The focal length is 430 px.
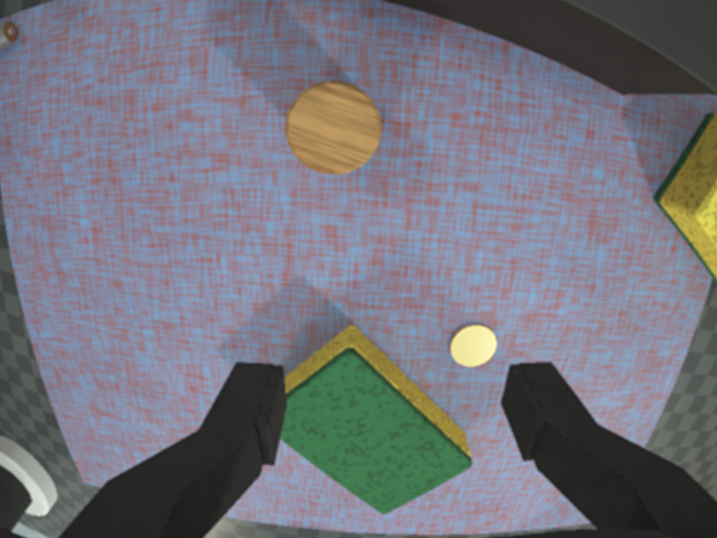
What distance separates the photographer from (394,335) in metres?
0.220

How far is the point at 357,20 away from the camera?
168mm

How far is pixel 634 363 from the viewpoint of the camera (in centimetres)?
22.2

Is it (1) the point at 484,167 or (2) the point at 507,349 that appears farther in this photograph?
(2) the point at 507,349

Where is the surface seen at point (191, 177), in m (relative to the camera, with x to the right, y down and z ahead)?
(-0.081, -0.045, 0.195)

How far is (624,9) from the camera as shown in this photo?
0.099m

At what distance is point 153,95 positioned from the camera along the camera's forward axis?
0.594 ft

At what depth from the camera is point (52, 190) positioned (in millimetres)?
198

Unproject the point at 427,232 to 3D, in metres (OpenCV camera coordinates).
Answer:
(0.033, -0.017, 0.201)

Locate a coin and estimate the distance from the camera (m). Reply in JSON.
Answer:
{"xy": [473, 345], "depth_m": 0.218}

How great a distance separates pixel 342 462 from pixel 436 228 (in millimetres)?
132

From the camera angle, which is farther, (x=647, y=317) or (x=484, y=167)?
(x=647, y=317)

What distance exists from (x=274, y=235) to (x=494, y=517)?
0.255 metres

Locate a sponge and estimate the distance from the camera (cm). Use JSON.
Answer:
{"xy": [369, 424], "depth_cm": 20.5}

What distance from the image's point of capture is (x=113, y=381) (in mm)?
240

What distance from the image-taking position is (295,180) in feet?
0.638

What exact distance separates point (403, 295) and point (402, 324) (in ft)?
0.054

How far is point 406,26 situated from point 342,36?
0.029 metres

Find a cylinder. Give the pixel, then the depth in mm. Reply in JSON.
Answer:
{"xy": [333, 127], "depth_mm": 139}
